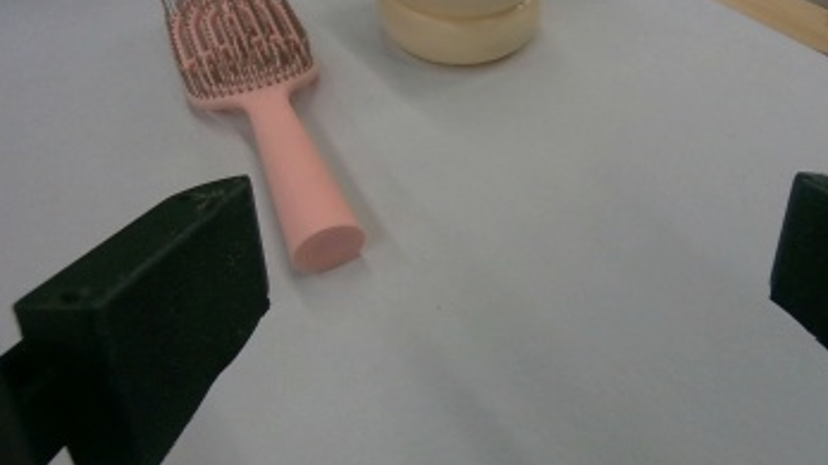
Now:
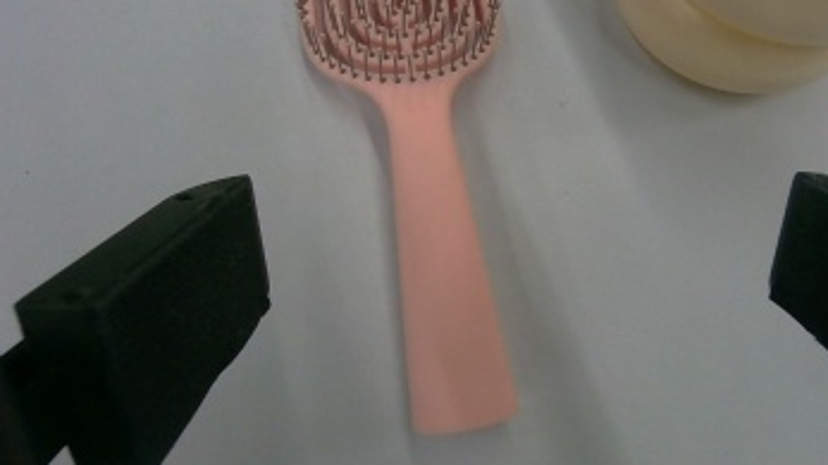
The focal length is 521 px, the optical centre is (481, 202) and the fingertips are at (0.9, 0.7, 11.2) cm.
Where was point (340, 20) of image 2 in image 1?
[211, 78]
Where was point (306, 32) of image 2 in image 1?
[190, 91]
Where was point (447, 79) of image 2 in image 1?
[284, 84]
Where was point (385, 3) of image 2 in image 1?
[239, 63]
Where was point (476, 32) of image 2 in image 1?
[300, 63]
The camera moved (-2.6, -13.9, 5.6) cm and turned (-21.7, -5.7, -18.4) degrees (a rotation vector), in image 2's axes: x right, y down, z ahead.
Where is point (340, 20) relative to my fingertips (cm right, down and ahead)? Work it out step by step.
In image 1: (211, 78)
Lens distortion: small
With the camera's turn undone = (211, 78) rotated by (21.7, 5.7, 18.4) degrees = (319, -241)
Shift in y = -241 - 20 = -261 px
Pixels from centre = -241 - 202 = -443 px
Depth = (focal length * move down - pixels from centre * move ahead) / shift = (521 * (-13.9) - (-443) * 5.6) / (-261) = (-7241.9 - (-2480.8)) / (-261) = -4761.1 / (-261) = 18.2 cm
Right of the camera = (x - centre x) * depth / focal length = (340 - 481) * 18.2 / 521 = -4.9 cm
Down from the camera = (y - centre y) * depth / focal length = (20 - 202) * 18.2 / 521 = -6.4 cm
Offset = (right, down, depth) - fingertips = (-4.9, -6.4, 18.2) - (0.9, 0.7, 11.2) = (-5.8, -7.1, 7.0) cm
If I closed now, would that point be between the fingertips? no
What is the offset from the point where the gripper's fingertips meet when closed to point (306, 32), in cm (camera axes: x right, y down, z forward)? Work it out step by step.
In image 1: (190, 91)
Lens distortion: small
With the camera's turn undone = (190, 91) rotated by (21.7, 5.7, 18.4) degrees = (293, -230)
Shift in y = -230 - 32 = -262 px
Pixels from centre = -230 - 202 = -432 px
Depth = (focal length * move down - pixels from centre * move ahead) / shift = (521 * (-13.9) - (-432) * 5.6) / (-262) = (-7241.9 - (-2419.2)) / (-262) = -4822.7 / (-262) = 18.4 cm
Right of the camera = (x - centre x) * depth / focal length = (306 - 481) * 18.4 / 521 = -6.2 cm
Down from the camera = (y - centre y) * depth / focal length = (32 - 202) * 18.4 / 521 = -6.0 cm
Offset = (right, down, depth) - fingertips = (-6.2, -6.0, 18.4) - (0.9, 0.7, 11.2) = (-7.1, -6.7, 7.2) cm
If I closed now, would that point be between the fingertips? no
